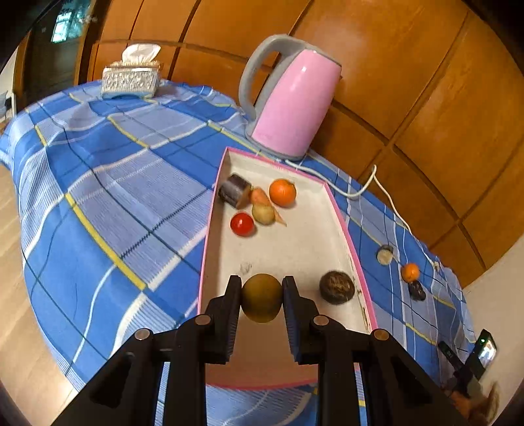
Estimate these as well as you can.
1. Would a 1 cm slot accommodate the tomato located at x=242, y=225 widthwise? Return a boolean.
false
2. As seen in the photo, which lies farther from the camera: the pink-rimmed tray or the tomato located at x=242, y=225?
pink-rimmed tray
3. In terms of depth, which comes first from the camera: the dark round fruit located at x=337, y=287 or the pink kettle?
dark round fruit
